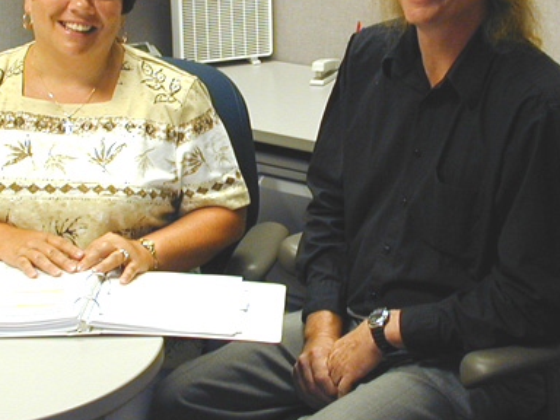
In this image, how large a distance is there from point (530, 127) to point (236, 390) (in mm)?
568

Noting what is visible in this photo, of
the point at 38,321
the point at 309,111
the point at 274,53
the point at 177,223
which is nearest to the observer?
the point at 38,321

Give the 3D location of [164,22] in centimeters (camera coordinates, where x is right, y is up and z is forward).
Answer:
(-29, 47, 302)

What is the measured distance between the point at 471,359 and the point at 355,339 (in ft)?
0.72

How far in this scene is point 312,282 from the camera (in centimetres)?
189

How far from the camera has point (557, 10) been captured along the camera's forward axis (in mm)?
2498

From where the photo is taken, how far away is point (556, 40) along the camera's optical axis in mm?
2519

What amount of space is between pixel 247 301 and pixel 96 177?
0.32 meters

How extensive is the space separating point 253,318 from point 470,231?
0.34 metres

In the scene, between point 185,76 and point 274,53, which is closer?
point 185,76

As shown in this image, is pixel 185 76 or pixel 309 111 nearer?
pixel 185 76

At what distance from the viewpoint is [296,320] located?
6.30ft

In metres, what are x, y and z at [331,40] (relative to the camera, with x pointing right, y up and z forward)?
(0.13, 0.42, 2.93)

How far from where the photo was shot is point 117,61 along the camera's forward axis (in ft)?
6.26

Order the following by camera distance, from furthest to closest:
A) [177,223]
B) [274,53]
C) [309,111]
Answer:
[274,53], [309,111], [177,223]

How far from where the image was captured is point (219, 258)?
1.97 meters

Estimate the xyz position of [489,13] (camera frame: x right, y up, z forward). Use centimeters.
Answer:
(31, 29, 176)

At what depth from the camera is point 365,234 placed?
183 cm

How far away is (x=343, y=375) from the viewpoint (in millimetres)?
1728

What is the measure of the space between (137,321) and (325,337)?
346 mm

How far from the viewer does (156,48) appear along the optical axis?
116 inches

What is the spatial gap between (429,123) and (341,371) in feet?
1.25
